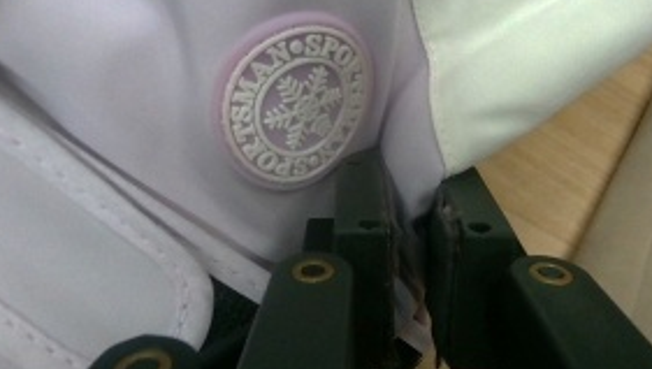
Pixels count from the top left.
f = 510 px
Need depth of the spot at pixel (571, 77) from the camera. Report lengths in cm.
Looking through the camera, the spot at pixel (571, 77) is about 8.8 centimeters away.
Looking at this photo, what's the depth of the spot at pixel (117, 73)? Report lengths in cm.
The depth of the spot at pixel (117, 73) is 8.3 centimeters.
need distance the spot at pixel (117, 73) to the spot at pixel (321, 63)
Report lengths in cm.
The straight-line distance between the spot at pixel (117, 73) and the spot at pixel (321, 63) is 3.3 centimeters.
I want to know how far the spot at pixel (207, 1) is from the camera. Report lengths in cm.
The estimated depth of the spot at pixel (207, 1) from the camera is 8.1 centimeters.
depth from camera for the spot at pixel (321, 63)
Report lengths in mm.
The range from the camera to the spot at pixel (321, 63) is 86 millimeters.
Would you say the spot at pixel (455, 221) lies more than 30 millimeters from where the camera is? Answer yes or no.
Yes.
